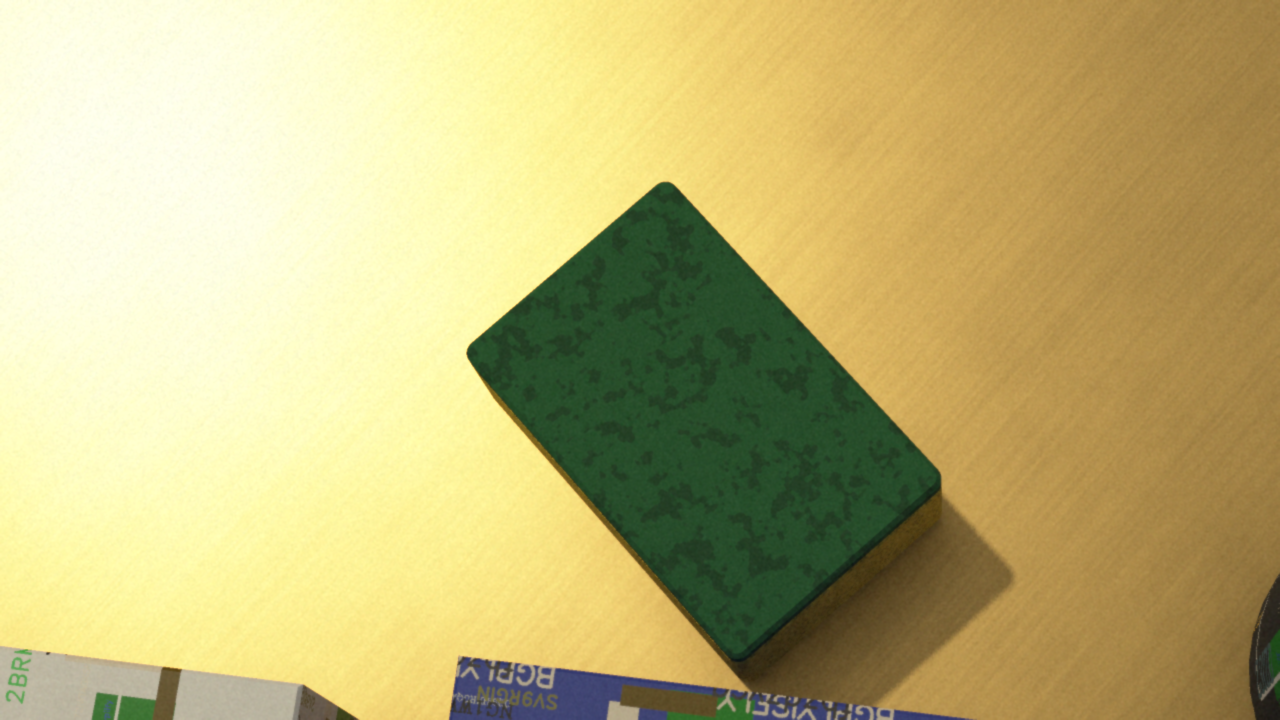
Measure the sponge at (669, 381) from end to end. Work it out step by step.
Actual span: about 9.3 cm
Endpoints: (565, 262), (854, 592)
Span in the image = sqrt((854 - 565)^2 + (592 - 262)^2) = 439 px
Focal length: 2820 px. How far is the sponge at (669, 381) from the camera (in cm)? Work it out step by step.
Depth = focal length * actual span / span in the image = 2820 * 9.3 / 439 = 59.7 cm
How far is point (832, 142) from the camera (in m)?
0.635
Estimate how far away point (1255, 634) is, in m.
0.586
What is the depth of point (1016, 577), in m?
0.606
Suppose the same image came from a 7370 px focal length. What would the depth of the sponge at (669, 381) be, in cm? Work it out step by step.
Depth = focal length * actual span / span in the image = 7370 * 9.3 / 439 = 156.1 cm
